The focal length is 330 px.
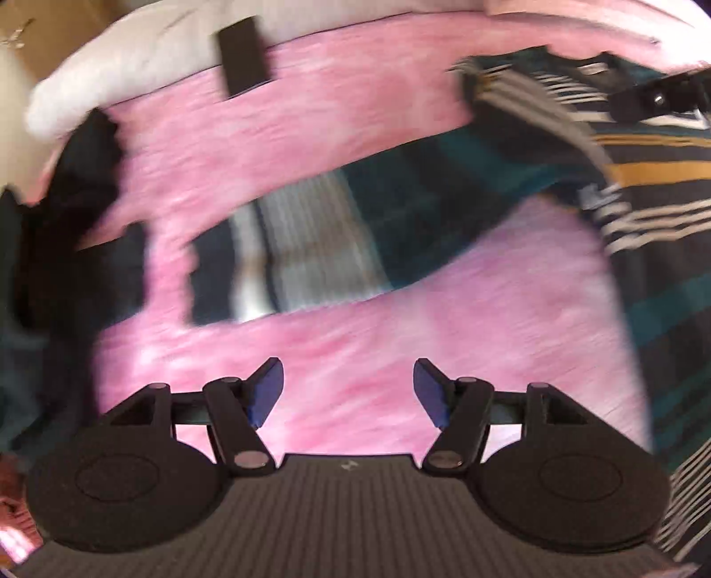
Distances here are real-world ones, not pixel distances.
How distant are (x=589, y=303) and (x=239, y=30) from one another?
1.911ft

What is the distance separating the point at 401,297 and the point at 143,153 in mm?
417

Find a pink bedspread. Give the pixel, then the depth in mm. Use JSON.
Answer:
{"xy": [355, 338], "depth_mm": 210}

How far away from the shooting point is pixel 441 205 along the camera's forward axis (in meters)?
0.23

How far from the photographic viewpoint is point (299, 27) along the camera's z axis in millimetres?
400

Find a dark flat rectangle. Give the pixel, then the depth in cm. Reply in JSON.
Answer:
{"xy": [244, 55], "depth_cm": 38.4}

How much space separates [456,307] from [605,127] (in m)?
0.26

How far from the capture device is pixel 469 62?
31.4 cm

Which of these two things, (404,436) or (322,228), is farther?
(322,228)

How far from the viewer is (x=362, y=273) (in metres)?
0.23

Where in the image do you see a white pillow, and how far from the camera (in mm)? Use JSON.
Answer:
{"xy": [133, 67], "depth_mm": 394}

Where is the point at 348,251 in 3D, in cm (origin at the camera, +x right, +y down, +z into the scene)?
(-0.3, -2.9, 23.3)

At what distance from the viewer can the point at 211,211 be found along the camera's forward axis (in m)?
0.29

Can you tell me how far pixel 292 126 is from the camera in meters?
0.32

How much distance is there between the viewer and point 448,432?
7.2cm

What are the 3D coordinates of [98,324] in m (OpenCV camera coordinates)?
(-0.252, 0.032, 0.259)

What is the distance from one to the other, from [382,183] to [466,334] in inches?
5.26

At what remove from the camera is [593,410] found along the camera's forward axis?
0.16m

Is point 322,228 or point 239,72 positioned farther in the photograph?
point 239,72
